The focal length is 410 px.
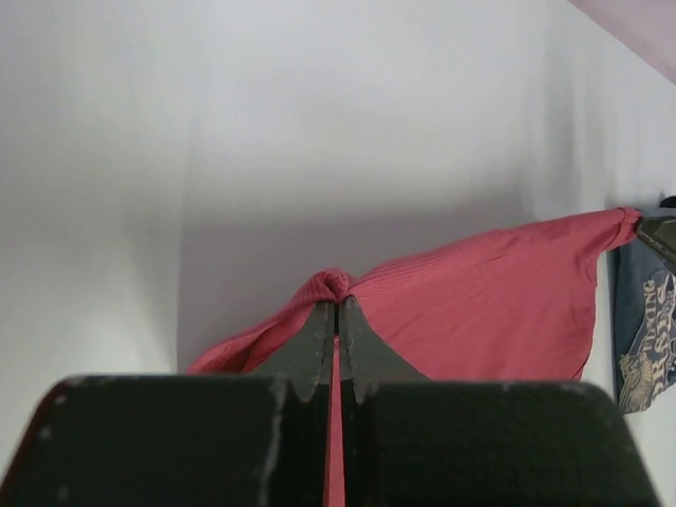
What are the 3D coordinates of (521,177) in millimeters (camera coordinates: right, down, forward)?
(177, -71, 397)

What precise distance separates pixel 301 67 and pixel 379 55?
0.226 ft

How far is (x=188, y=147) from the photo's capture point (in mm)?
218

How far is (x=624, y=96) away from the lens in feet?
1.776

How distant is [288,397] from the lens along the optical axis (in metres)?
0.039

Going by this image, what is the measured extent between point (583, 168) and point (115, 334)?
497 millimetres

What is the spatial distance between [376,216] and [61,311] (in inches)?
7.57

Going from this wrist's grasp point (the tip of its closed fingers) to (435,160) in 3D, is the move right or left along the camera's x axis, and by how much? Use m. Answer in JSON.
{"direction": "right", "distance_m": 0.079}

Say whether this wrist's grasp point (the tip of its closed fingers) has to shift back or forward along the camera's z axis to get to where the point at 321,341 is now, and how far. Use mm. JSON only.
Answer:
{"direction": "back", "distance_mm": 50}

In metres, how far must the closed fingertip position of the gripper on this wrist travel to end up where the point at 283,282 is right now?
0.105

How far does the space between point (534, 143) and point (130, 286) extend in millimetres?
387

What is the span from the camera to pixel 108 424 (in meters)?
0.032

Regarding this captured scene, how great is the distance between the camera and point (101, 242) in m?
0.195

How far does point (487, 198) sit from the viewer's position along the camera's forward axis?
366 millimetres

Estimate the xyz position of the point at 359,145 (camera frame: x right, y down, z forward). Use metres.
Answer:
(0.014, -0.073, 0.283)

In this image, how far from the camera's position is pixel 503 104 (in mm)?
381

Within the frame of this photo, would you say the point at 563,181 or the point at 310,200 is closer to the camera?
the point at 310,200

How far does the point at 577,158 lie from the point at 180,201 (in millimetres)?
438

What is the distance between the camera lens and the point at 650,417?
1.943ft

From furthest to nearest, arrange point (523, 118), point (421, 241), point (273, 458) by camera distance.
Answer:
1. point (523, 118)
2. point (421, 241)
3. point (273, 458)

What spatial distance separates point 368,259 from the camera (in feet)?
0.939

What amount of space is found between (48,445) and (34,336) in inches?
7.39

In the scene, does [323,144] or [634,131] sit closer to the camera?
[323,144]

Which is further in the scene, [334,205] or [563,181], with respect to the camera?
[563,181]

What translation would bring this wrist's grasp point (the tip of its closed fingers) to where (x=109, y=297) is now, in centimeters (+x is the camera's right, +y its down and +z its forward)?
(-10.8, 0.4, 4.7)

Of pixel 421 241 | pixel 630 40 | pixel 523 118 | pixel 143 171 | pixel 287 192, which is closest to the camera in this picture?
pixel 143 171

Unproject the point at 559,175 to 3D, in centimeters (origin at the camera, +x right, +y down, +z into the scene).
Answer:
(23.7, -8.1, 43.9)
